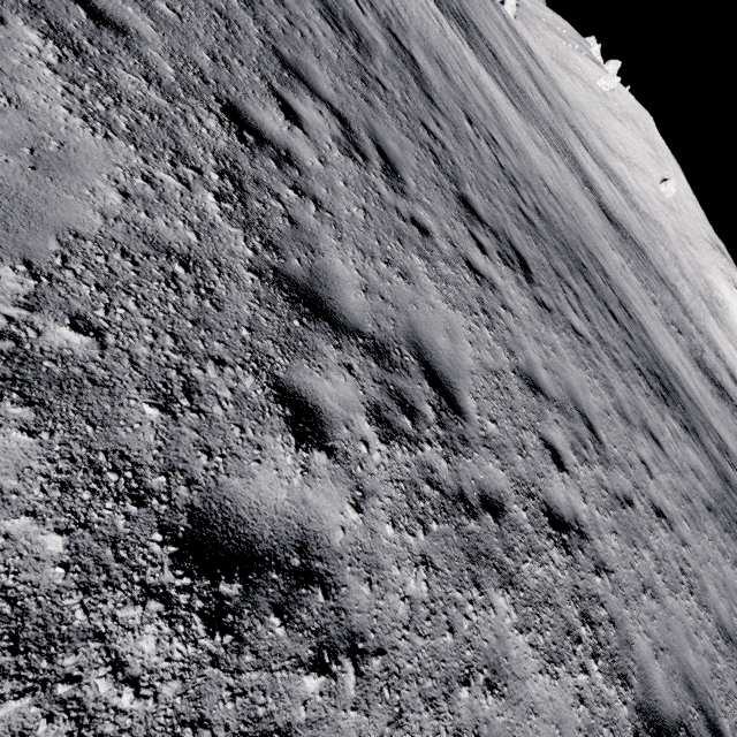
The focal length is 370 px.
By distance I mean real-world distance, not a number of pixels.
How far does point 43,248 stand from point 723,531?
556 inches

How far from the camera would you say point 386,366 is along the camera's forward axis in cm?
372

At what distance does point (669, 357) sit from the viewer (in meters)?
16.8

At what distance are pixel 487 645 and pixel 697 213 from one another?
4033 inches

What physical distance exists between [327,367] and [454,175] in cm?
682

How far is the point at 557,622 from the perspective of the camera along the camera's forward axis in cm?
370

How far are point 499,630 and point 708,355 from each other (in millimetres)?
41118

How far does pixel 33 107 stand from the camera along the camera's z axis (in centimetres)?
244

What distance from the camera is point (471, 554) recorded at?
3.33 metres

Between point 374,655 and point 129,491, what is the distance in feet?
5.93

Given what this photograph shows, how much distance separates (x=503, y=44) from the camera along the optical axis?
37.0 metres

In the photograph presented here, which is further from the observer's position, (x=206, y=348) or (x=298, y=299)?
(x=298, y=299)

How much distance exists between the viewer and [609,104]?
70.2m

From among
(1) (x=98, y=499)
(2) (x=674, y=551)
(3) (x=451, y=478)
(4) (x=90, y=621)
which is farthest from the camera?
(2) (x=674, y=551)

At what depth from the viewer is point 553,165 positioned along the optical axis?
2052 cm

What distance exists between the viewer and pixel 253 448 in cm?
242

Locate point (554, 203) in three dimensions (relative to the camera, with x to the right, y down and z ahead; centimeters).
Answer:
(761, -677, 1509)

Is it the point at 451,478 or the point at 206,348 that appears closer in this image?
the point at 206,348

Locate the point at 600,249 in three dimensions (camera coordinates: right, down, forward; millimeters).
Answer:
(11226, -5766, 17828)

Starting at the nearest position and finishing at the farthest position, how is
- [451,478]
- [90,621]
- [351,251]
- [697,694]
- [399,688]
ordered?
[90,621] → [399,688] → [451,478] → [351,251] → [697,694]

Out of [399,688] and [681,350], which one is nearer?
[399,688]

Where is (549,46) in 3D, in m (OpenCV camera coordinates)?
(33.35, -59.18, 67.75)

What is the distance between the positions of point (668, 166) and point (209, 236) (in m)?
101
